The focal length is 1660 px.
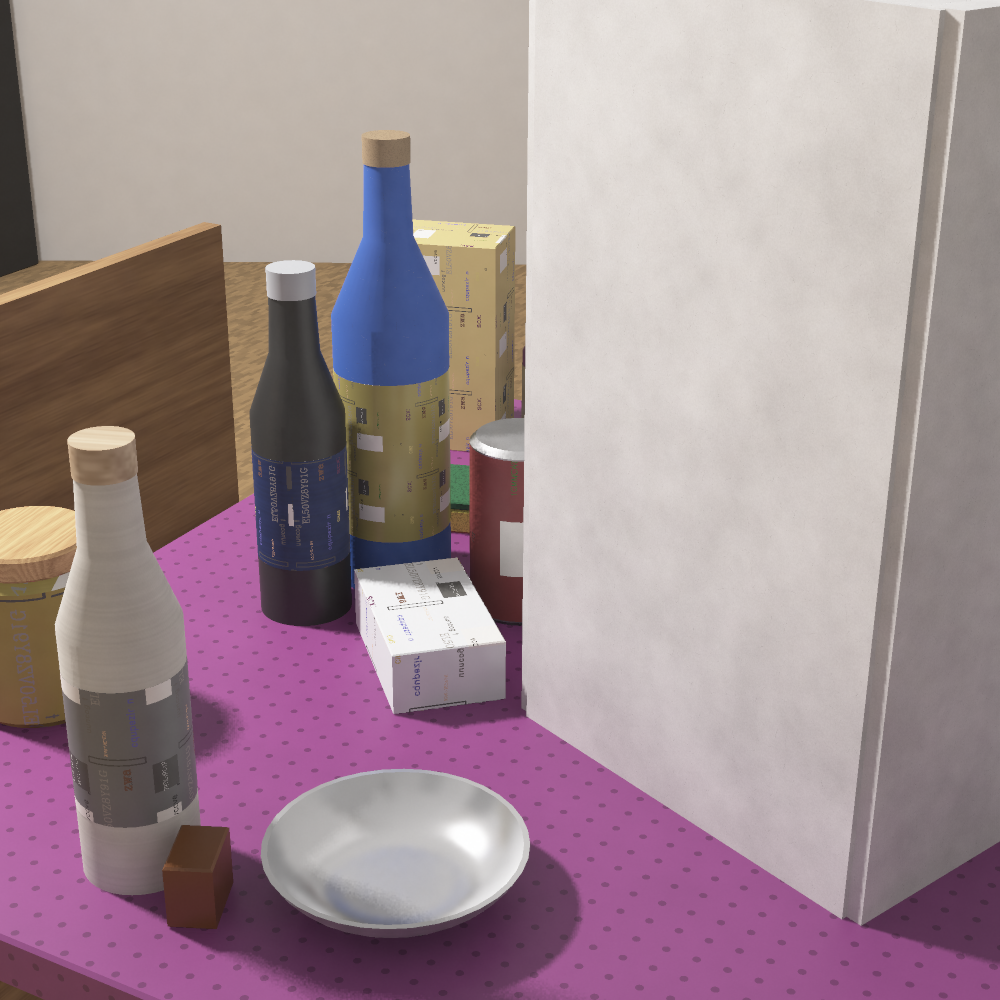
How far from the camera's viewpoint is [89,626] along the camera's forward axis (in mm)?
766

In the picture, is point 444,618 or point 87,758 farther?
point 444,618

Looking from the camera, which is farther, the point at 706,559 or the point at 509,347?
the point at 509,347

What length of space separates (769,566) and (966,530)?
0.302 feet

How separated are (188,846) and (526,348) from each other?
312mm

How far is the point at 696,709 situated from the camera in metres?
0.853

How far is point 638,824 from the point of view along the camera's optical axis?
87.8cm

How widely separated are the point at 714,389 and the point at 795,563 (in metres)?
0.090

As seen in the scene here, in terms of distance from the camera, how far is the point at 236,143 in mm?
4232

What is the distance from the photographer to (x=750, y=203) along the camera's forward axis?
28.93 inches

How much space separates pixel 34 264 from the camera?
14.154 feet

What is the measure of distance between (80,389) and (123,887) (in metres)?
0.702

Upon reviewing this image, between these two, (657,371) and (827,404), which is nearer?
(827,404)

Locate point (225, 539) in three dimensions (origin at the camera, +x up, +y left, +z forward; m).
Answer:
(-0.028, 0.197, 1.197)

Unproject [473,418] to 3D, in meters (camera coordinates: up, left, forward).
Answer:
(0.065, 0.021, 1.336)

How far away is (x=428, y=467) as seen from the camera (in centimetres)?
108.8

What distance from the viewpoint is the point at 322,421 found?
3.369ft
